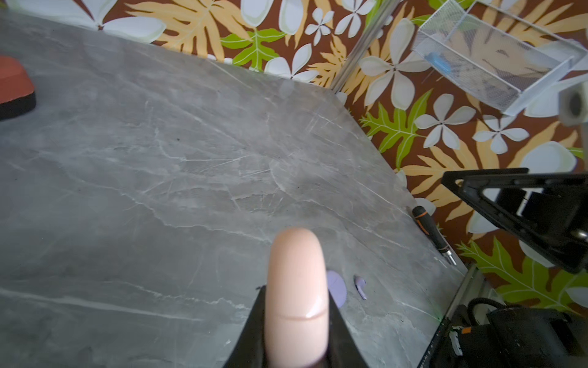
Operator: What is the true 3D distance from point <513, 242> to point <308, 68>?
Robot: Straight line: 75.8 centimeters.
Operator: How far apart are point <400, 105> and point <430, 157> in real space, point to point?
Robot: Straight line: 18.9 centimeters.
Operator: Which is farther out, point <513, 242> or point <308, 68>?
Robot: That's point <308, 68>.
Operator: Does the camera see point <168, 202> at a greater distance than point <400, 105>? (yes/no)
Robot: No.
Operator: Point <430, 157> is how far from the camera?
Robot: About 64.2 centimeters.
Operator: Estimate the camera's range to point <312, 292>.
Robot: Around 6.4 centimeters.
